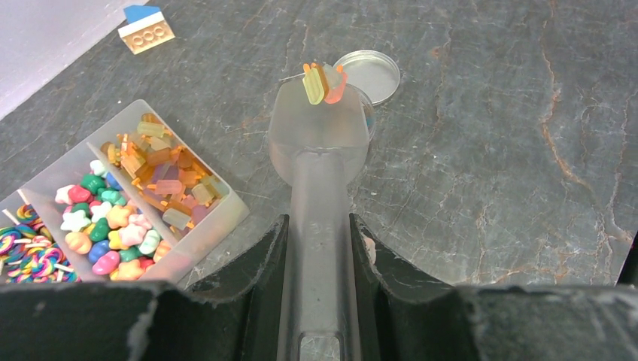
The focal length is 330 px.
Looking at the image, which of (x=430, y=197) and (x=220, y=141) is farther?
(x=220, y=141)

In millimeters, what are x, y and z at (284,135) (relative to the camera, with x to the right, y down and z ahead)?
(-20, -22, 160)

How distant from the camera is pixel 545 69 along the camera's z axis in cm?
38.7

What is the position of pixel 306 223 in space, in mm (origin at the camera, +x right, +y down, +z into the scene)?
(-7, 16, 125)

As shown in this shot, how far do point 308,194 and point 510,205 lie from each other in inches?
10.66

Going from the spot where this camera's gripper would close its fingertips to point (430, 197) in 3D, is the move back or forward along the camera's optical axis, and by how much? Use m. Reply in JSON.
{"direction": "forward", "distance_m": 0.186}

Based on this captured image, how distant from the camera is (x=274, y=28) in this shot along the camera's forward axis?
1.510 ft

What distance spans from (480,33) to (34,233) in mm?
563

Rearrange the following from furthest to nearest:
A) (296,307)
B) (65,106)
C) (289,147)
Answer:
(65,106) > (289,147) > (296,307)

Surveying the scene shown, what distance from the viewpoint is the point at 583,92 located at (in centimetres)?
37.0

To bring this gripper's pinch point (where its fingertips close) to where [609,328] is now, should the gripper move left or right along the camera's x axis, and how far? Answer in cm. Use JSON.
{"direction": "right", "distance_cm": 3.0}

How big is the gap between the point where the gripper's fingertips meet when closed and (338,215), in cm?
2.2

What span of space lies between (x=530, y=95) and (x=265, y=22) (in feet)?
1.179

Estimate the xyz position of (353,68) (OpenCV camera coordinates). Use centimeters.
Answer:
(3.7, -14.5, 41.4)

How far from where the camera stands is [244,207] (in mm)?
332

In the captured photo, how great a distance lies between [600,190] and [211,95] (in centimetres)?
44.9

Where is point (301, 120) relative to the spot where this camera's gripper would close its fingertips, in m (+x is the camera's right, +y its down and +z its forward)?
(-0.009, -0.049, 0.014)

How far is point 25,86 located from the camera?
0.460 meters

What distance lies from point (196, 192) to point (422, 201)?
23.4 cm

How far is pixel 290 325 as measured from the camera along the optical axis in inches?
3.97

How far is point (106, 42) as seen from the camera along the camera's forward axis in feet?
1.587

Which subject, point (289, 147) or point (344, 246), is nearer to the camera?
point (344, 246)

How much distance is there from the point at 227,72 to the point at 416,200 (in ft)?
0.969

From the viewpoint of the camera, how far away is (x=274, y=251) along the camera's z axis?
101 mm

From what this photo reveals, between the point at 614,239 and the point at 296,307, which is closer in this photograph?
the point at 296,307

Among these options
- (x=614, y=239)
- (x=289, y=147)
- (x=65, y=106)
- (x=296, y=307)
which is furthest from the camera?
(x=65, y=106)

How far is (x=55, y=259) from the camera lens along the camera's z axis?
0.994 feet
